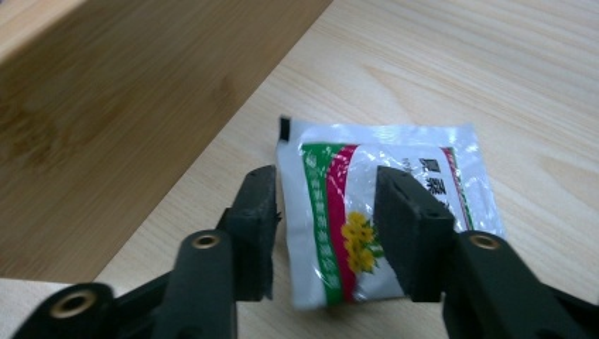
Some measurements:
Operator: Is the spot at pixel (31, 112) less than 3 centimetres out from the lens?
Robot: No.
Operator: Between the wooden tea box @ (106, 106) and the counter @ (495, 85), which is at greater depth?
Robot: The counter.
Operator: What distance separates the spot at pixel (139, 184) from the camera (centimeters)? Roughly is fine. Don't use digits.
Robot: Ten centimetres.
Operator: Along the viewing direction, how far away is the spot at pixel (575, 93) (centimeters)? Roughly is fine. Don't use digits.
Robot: Fourteen centimetres.
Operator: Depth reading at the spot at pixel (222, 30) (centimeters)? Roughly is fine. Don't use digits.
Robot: Ten centimetres.
